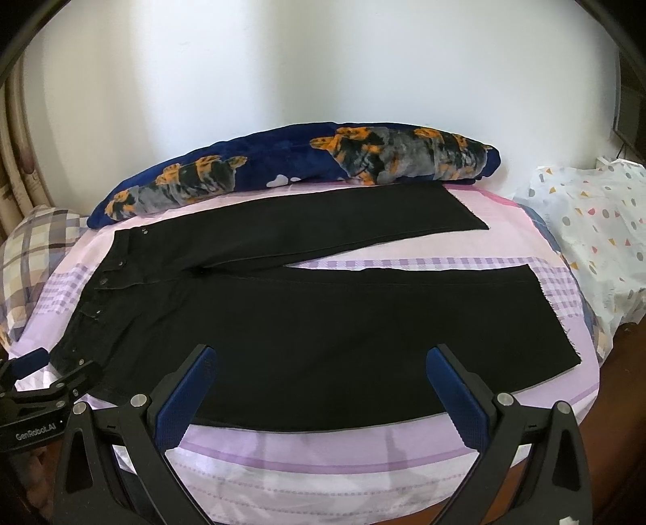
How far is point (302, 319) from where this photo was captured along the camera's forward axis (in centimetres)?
27.6

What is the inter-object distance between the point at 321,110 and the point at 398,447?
64.1 centimetres

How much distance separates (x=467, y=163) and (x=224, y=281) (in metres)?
0.550

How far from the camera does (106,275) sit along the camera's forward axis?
33.7 centimetres

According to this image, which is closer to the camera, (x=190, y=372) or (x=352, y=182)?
(x=190, y=372)

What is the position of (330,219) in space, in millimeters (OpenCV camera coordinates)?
(15, -93, 413)

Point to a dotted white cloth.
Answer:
(598,234)

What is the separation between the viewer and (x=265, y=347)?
253 millimetres

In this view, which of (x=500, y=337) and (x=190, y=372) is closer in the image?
(x=190, y=372)

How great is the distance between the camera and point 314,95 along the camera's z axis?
482 millimetres

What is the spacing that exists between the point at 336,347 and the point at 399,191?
14.64 inches

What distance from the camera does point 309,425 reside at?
0.194 m

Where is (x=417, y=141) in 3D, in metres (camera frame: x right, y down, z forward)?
(0.202, -0.279, 0.443)

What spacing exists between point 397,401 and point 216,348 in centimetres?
19.7

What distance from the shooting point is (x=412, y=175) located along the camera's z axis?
48.7 centimetres

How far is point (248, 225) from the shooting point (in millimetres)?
413

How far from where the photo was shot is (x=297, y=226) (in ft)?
1.318

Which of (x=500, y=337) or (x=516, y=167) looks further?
(x=516, y=167)
